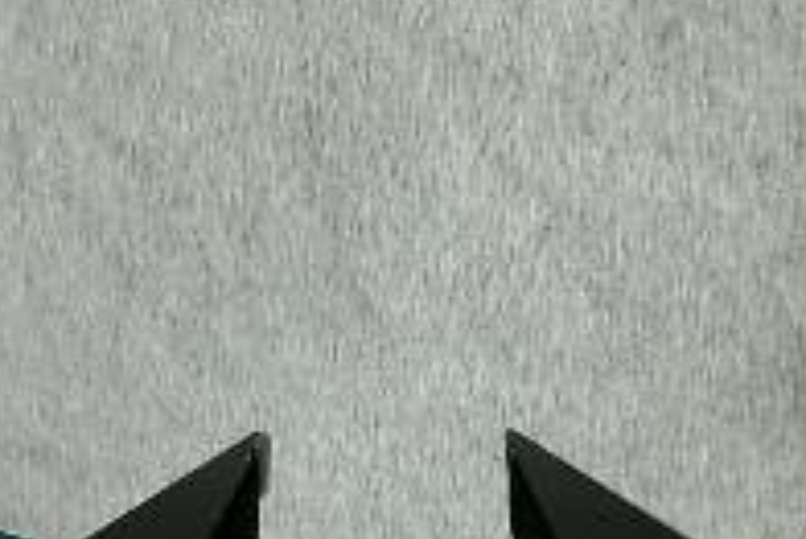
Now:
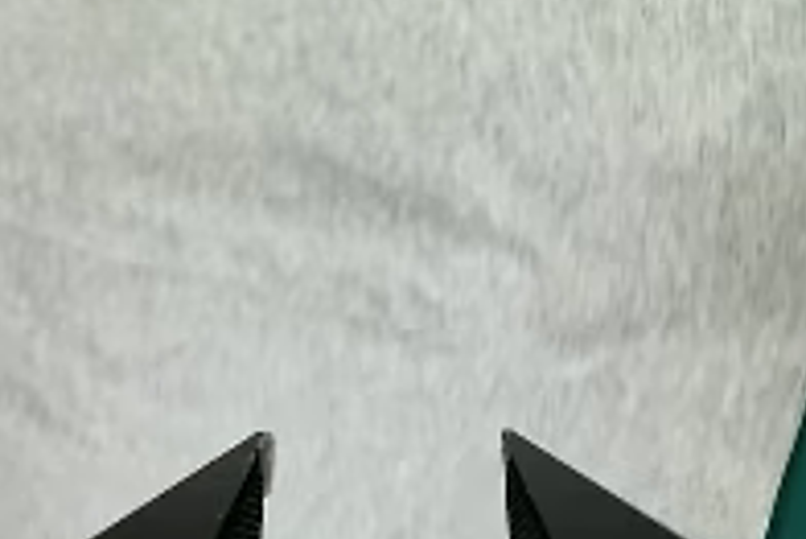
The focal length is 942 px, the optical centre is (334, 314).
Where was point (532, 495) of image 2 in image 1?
on the gripper
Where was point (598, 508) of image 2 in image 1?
on the gripper
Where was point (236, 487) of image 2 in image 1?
on the gripper
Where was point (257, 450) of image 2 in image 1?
on the gripper
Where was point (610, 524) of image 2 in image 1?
on the gripper
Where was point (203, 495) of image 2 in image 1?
on the gripper
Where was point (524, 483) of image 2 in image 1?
on the gripper
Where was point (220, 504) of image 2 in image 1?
on the gripper
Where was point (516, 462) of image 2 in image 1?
on the gripper
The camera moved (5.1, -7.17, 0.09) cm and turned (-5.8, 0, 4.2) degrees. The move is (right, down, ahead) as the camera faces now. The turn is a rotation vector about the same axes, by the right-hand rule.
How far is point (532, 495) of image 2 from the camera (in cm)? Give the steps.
Match in image 1: it moves with the camera, so can't triangulate
Depth by eye ~ 13.8 cm
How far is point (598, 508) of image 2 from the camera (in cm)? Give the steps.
Match in image 1: it moves with the camera, so can't triangulate
Depth by eye ~ 13.0 cm
